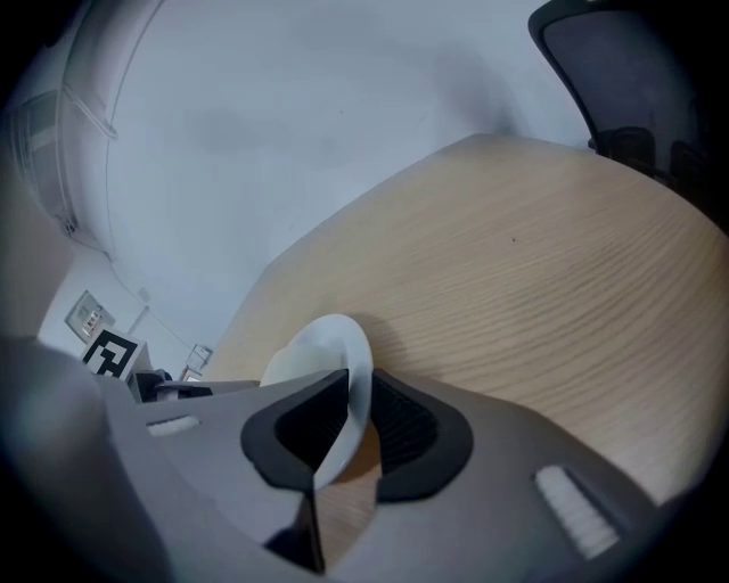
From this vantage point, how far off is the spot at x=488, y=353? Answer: 82 millimetres
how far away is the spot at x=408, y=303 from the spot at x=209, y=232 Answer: 983 millimetres
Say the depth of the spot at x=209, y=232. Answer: 654 millimetres
